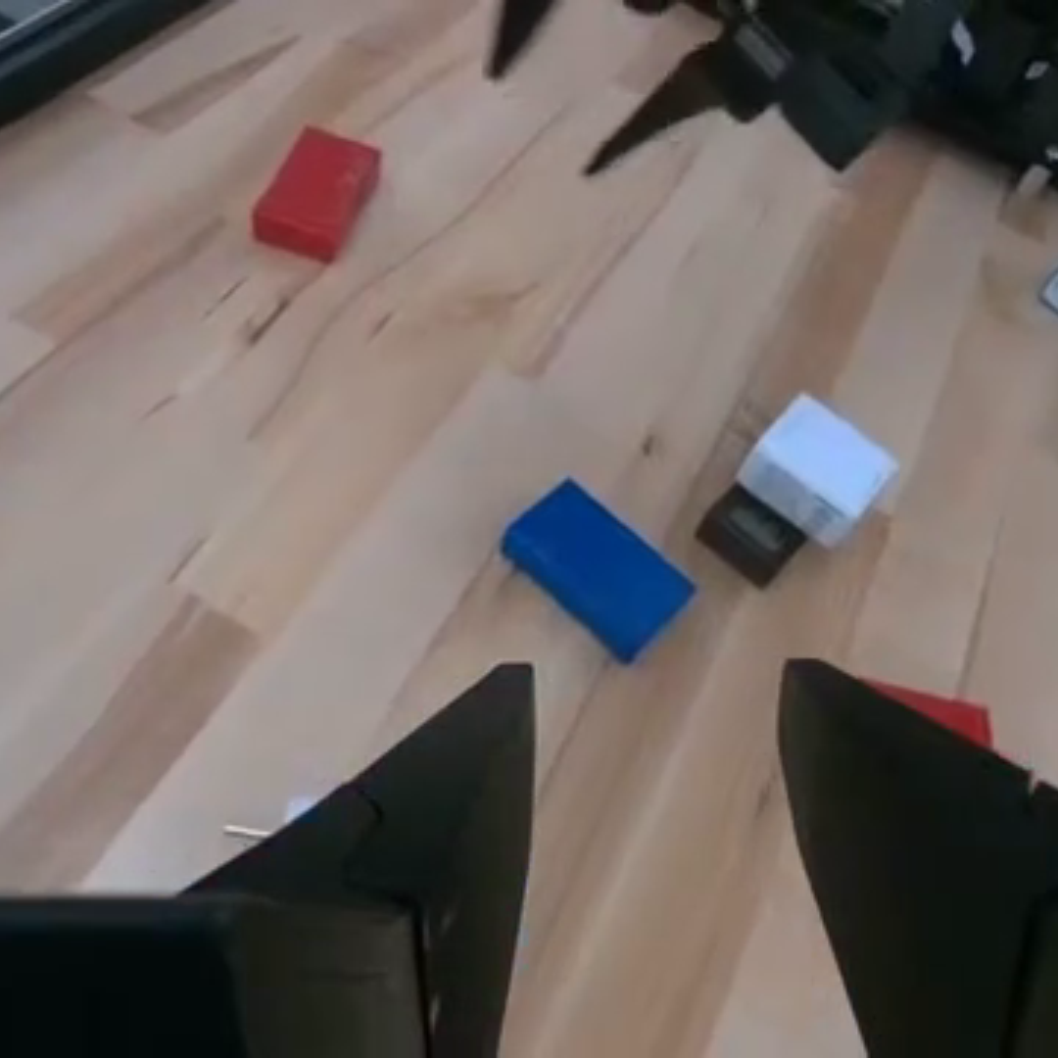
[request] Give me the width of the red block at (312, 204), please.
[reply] I'd estimate 3.8 centimetres.
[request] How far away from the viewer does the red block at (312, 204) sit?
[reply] Depth: 39.3 centimetres.
